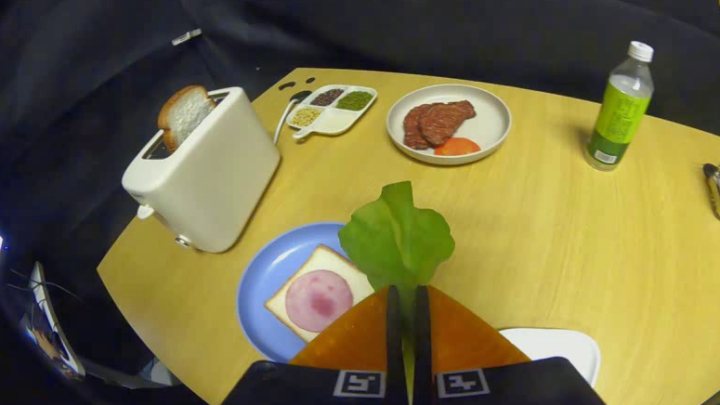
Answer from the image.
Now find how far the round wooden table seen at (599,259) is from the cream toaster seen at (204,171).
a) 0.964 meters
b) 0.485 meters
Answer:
b
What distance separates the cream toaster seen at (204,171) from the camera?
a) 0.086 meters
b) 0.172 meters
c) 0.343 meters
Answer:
c
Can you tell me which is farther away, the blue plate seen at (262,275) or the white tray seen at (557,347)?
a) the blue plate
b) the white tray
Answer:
a
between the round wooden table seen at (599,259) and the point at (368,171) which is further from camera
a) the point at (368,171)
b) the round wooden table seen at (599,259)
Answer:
a
